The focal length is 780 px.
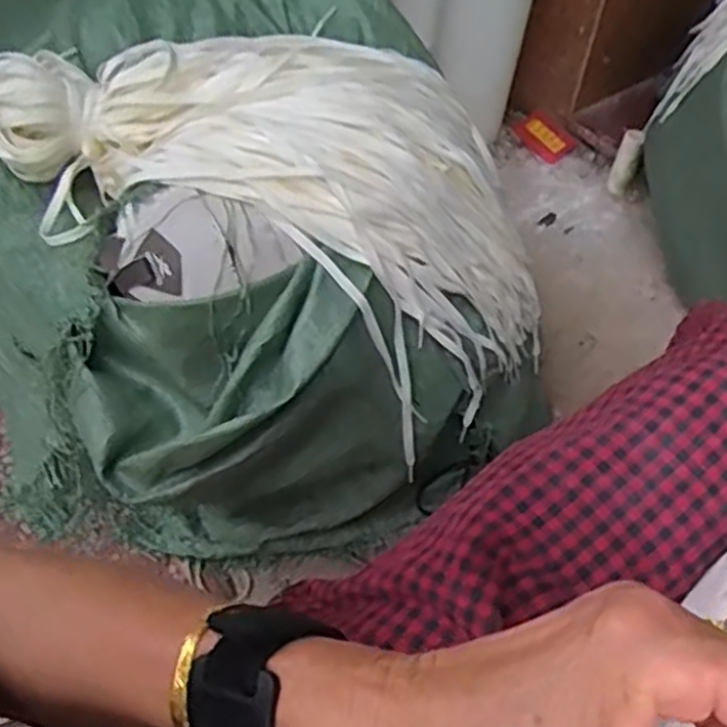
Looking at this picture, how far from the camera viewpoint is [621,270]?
97.7 cm

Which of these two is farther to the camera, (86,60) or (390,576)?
(86,60)

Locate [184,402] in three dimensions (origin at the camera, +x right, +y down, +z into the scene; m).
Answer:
(-0.143, 0.032, 0.623)

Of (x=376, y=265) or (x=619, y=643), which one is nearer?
(x=619, y=643)

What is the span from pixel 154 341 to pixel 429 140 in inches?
10.52

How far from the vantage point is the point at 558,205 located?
1.05 m

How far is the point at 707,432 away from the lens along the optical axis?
373mm

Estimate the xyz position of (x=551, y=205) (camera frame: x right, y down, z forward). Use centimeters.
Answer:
(24.4, -20.4, 104.5)

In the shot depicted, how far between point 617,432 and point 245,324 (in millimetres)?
295

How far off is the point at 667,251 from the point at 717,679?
2.717 ft

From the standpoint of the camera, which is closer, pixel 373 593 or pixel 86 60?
pixel 373 593

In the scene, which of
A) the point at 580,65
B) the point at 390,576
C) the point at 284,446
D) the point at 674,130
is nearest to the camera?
the point at 390,576

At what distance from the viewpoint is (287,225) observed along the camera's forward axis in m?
0.58

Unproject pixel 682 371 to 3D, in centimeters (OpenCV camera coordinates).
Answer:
(15.9, 0.5, 39.5)

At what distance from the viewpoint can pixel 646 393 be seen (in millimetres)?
395

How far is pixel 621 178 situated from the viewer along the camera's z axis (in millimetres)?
1036

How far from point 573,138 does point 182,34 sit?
59.0 centimetres

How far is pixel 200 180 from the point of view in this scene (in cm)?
57.0

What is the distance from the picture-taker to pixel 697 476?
1.202 ft

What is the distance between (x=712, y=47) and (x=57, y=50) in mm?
653

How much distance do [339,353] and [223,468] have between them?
0.13m

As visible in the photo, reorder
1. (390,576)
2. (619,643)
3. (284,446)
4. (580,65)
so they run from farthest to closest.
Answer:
(580,65) > (284,446) > (390,576) > (619,643)

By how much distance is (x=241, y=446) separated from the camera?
0.61m
